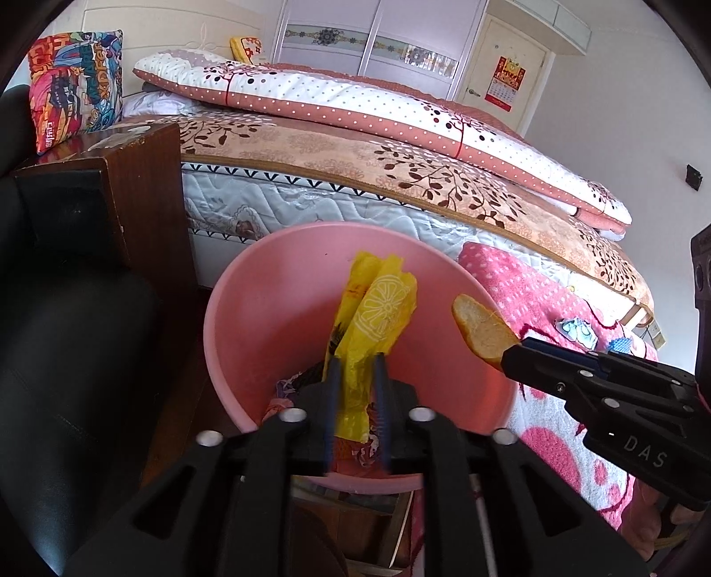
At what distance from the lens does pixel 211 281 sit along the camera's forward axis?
24.80 inches

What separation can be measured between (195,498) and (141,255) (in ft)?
1.509

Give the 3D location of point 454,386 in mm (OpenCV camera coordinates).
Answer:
(90, 86, 230)

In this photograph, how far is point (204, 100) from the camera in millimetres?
516

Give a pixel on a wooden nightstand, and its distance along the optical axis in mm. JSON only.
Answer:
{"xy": [133, 187], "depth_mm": 283}

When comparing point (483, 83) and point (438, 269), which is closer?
point (438, 269)

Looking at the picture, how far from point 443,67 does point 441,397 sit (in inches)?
110.02

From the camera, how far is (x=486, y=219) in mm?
475

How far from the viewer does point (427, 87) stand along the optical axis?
1977 millimetres

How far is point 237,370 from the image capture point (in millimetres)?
168

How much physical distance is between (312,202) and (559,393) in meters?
0.483

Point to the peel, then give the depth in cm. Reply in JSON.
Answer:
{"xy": [482, 331], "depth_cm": 14.3}

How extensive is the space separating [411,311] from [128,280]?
42.8cm

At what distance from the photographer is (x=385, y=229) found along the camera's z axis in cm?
26.0

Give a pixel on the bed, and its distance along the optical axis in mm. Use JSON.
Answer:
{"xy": [356, 178], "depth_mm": 443}

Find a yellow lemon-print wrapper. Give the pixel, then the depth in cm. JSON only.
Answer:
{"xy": [378, 320], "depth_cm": 12.8}

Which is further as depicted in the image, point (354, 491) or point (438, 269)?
point (438, 269)

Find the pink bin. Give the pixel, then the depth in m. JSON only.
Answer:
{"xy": [267, 284], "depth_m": 0.221}

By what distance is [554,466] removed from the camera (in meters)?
0.148

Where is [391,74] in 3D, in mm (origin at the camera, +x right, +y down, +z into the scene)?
(318, -2015, 1922)

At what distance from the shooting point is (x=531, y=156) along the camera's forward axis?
23.76 inches

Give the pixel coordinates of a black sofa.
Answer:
[67,355]

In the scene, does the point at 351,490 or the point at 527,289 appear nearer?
the point at 351,490
